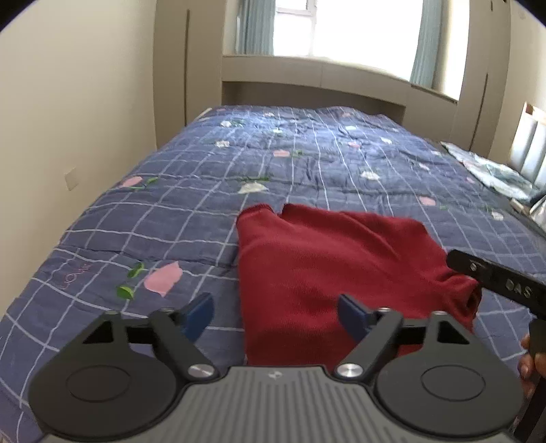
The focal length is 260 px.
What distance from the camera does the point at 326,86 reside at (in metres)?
1.521

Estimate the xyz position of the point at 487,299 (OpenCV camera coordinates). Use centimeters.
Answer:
(28.7, 8.5, 24.8)

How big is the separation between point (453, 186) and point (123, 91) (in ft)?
5.668

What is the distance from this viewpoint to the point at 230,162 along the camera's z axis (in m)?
0.535

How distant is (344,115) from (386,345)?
1.223 meters

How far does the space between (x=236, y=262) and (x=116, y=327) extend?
8.52 inches

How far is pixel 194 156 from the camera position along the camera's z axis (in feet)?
1.811

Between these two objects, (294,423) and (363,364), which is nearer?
(294,423)

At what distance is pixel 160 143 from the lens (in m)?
1.763

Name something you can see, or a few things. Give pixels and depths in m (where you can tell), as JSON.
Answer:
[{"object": "red garment", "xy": [328, 273], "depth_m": 0.224}, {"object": "crumpled pale blue-green cloth", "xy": [491, 170]}, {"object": "padded headboard", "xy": [527, 150]}, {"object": "cream wall", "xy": [68, 102]}, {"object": "blue checked quilt", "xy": [205, 211], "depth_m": 0.372}]

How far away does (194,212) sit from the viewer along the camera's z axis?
0.366 meters

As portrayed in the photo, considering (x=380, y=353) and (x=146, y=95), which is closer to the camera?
(x=380, y=353)

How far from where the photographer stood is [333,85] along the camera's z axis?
59.39 inches

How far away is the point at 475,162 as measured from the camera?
0.956 m

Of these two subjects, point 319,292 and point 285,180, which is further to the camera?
point 285,180

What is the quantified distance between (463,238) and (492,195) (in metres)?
0.597

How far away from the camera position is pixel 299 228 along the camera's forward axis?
0.287m

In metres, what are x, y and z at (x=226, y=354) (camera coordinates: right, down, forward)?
(-0.042, 0.099, 0.194)
